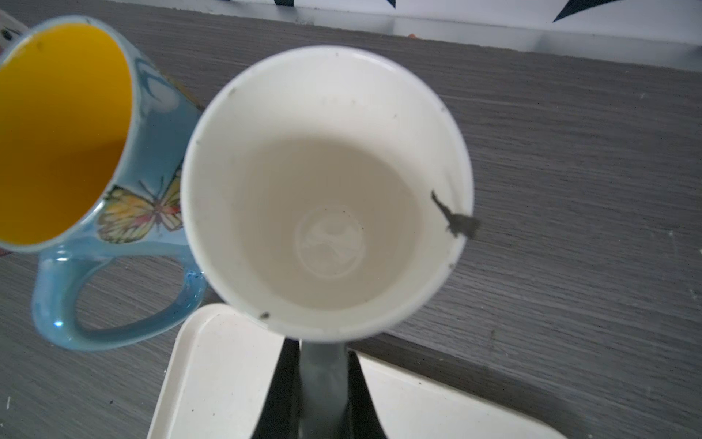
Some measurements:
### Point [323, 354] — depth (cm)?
The camera sees point [323, 354] at a depth of 7.3 centimeters.

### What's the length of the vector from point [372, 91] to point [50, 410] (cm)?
The distance from point [372, 91] to point [50, 410] is 33.9 centimeters.

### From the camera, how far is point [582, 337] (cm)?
Point [582, 337] is at a depth of 14.8 centimeters.

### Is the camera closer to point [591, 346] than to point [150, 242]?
no

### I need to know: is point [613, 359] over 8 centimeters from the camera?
yes

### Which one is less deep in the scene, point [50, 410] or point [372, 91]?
Looking at point [50, 410] and point [372, 91], what sits nearer the lens is point [372, 91].

